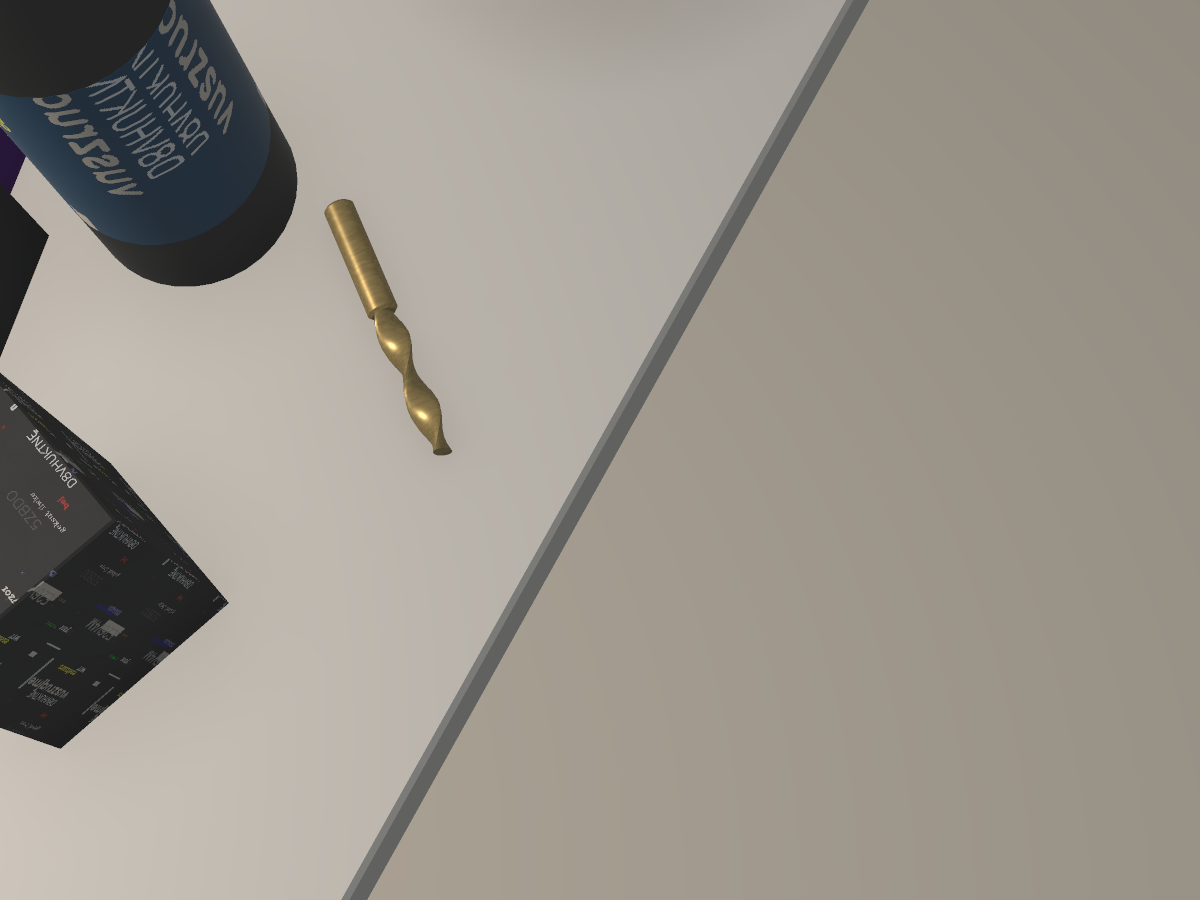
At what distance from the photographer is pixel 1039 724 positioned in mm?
1270

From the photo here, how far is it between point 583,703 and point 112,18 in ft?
2.761

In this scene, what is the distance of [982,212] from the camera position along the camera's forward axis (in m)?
1.373

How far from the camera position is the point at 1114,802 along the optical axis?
125.2cm

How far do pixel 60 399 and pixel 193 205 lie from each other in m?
0.099

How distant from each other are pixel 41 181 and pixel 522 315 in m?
0.187

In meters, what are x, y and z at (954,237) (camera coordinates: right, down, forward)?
(0.256, -0.153, 1.370)

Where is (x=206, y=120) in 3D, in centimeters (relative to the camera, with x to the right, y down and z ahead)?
(-12.3, -10.3, 59.2)

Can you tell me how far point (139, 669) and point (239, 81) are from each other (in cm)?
19.7

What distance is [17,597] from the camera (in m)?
0.528

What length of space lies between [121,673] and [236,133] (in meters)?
0.181

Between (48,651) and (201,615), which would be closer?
(48,651)

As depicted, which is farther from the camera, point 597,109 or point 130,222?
point 597,109

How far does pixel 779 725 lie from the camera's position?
4.212 ft

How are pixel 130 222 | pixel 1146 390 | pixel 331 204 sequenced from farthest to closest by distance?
pixel 1146 390 > pixel 331 204 > pixel 130 222

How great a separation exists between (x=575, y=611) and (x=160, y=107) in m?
0.789

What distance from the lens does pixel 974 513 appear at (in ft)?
4.308

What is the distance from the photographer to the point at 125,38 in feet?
1.736

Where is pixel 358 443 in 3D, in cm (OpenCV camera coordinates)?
(-8.4, -0.2, 65.9)

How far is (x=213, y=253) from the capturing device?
658 millimetres

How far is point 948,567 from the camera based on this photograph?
130.4 centimetres

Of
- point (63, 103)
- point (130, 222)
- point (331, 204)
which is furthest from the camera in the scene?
point (331, 204)
